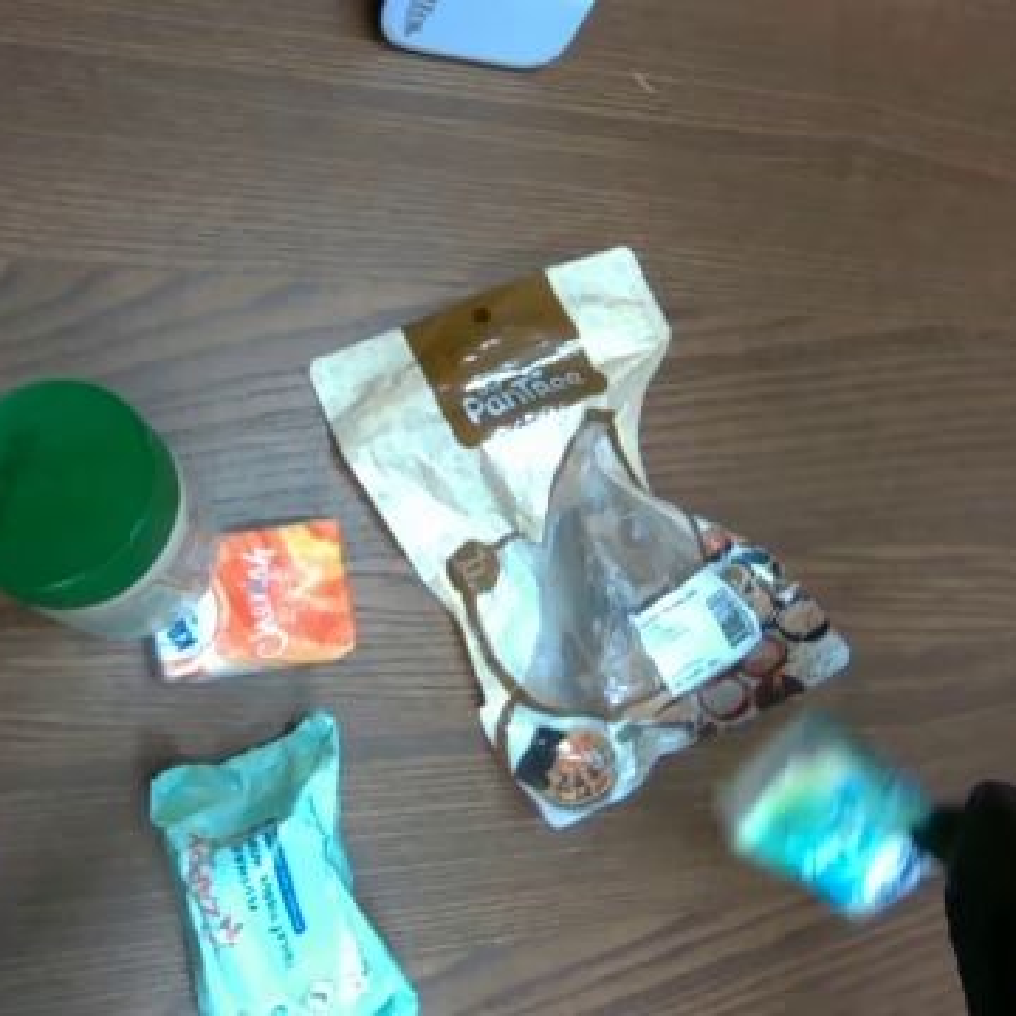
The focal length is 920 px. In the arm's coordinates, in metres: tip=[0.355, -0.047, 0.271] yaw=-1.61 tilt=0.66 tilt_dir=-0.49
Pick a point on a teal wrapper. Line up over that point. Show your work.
Teal wrapper: at (289, 949)
Spot straight below the gripper: (197, 685)
Gap right in the picture ≈ 0.036 m
Gap up in the picture ≈ -0.095 m
Picture right, in the arm's axes = (cos(yaw), sin(yaw)) = (cos(-1.61), sin(-1.61)) = (-0.039, -0.999)
Picture up, in the arm's axes = (-sin(yaw), cos(yaw)) = (0.999, -0.039)
Move = gap right * picture right + gap up * picture up = 0.036 * (-0.039, -0.999) + (-0.095) * (0.999, -0.039) = (-0.096, -0.032) m
Target = tip + move = (0.355, -0.047) + (-0.096, -0.032) = (0.259, -0.079) m
Distance to move = sqrt((-0.096)^2 + (-0.032)^2) = 0.101 m
Lined up before moving (within 0.02 m)? 0.101 >= 0.02, so no
